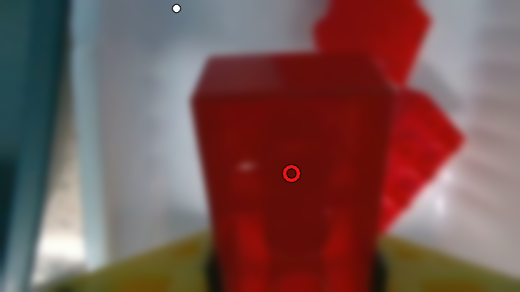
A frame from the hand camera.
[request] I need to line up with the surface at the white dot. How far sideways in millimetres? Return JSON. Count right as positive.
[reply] {"right_mm": -45}
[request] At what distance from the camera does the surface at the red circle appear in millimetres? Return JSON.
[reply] {"answer_mm": 70}
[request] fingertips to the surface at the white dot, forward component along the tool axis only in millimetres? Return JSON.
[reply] {"answer_mm": 74}
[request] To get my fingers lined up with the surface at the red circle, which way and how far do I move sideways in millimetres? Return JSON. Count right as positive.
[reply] {"right_mm": -1}
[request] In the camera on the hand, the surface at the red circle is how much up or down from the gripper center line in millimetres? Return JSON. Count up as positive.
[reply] {"up_mm": 31}
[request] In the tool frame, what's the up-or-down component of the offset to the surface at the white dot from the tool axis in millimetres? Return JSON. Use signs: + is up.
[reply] {"up_mm": 44}
